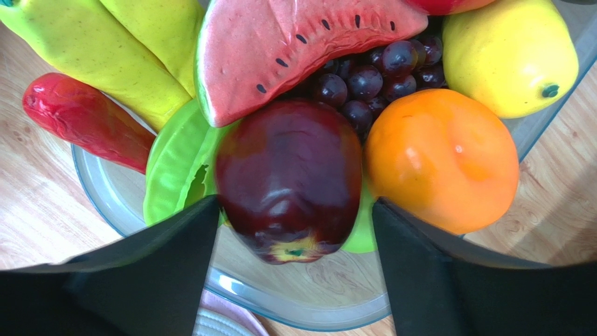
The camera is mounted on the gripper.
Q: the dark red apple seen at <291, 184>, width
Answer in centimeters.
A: 6.5
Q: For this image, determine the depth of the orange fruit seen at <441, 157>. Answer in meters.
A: 0.140
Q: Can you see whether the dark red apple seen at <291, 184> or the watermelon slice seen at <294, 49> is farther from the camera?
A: watermelon slice
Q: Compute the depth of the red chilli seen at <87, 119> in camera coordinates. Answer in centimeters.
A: 15.1
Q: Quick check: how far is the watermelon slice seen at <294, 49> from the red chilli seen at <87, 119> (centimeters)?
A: 11.0
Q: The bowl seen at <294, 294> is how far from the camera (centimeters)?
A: 20.4
